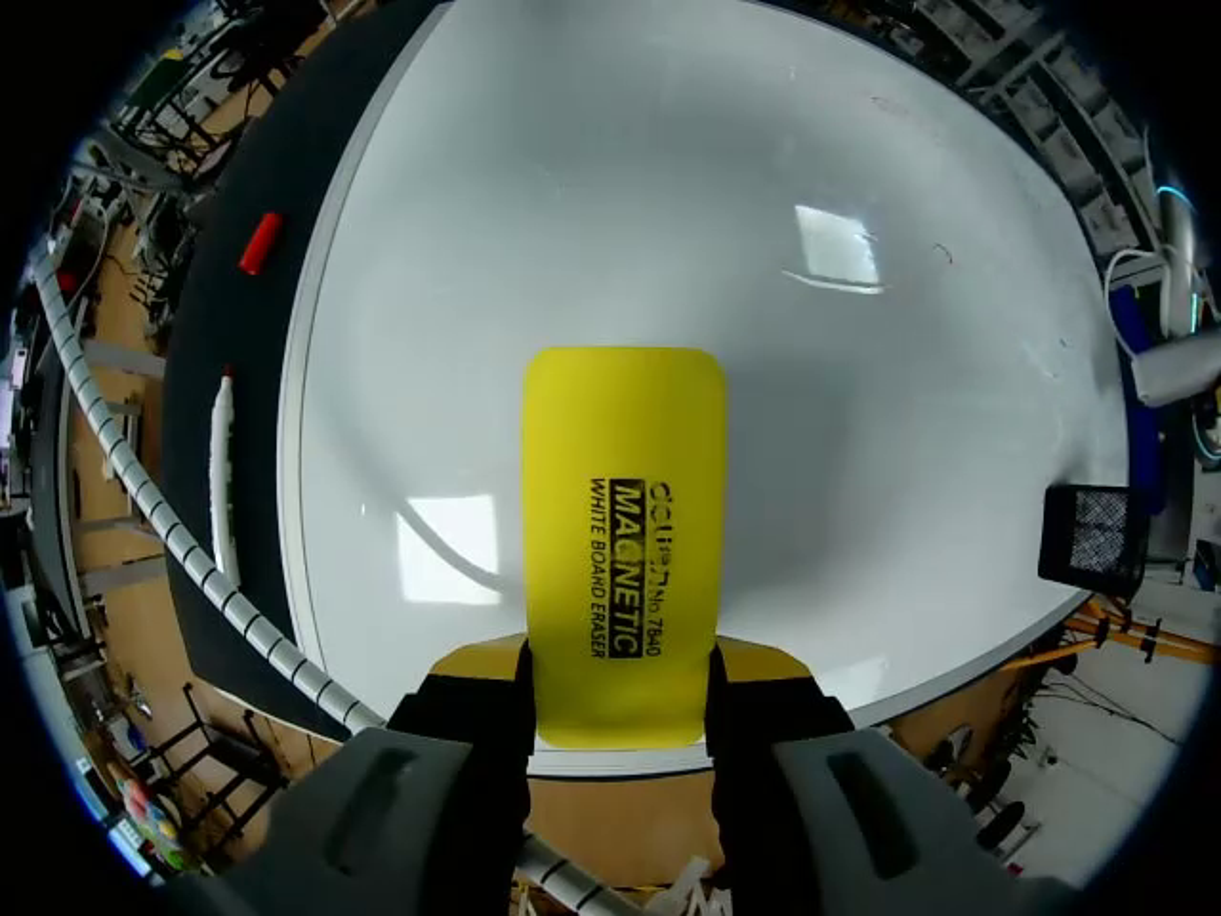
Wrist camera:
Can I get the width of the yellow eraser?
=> 4.3 cm.
